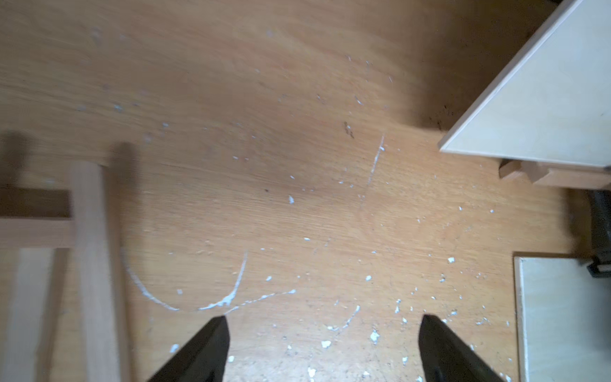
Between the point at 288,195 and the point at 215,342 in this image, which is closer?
the point at 215,342

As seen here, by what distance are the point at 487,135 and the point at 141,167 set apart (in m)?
0.295

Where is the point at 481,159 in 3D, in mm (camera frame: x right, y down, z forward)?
(222, -38, 286)

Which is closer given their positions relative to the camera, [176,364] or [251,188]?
[176,364]

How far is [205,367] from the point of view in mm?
82

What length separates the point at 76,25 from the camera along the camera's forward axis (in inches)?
8.43

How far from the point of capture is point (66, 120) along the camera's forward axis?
0.667ft

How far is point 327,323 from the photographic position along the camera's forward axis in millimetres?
223

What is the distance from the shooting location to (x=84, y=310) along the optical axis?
0.168 metres

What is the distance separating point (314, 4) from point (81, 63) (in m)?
0.224

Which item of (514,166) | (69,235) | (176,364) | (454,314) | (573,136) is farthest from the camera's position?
(514,166)

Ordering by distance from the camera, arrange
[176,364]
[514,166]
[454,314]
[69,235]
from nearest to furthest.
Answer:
1. [176,364]
2. [69,235]
3. [454,314]
4. [514,166]

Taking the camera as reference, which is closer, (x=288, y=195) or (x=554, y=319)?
(x=288, y=195)

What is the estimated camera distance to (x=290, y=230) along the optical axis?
228mm

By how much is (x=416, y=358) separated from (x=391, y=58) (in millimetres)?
313

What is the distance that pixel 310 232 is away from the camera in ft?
0.757

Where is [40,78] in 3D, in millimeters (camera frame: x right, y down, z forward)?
(-211, -84, 204)

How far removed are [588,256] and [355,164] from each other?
36.3 centimetres

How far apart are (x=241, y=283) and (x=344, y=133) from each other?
172 millimetres

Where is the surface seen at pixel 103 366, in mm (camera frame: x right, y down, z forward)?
(-137, 112, 167)

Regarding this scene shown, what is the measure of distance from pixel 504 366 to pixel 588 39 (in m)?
0.306

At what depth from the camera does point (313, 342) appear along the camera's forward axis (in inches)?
8.60

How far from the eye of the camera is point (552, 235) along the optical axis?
0.295m
